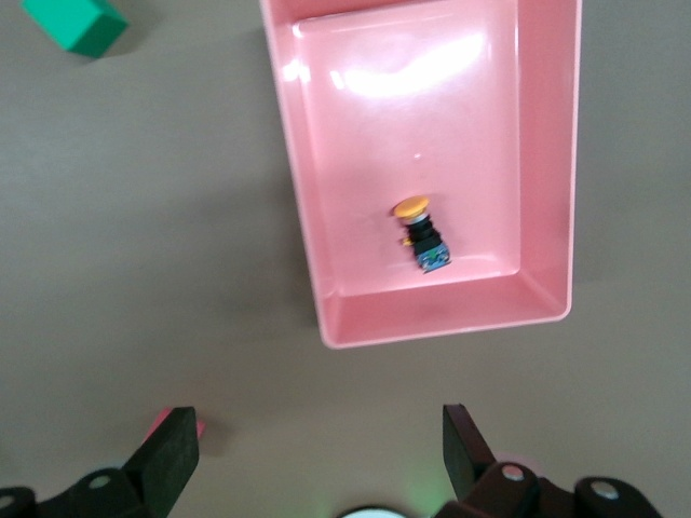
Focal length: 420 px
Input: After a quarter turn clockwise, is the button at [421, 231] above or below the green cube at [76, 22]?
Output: Below.
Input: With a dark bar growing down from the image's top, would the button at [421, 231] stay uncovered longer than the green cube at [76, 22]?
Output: Yes.
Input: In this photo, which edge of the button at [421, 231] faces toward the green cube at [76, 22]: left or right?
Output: Left.
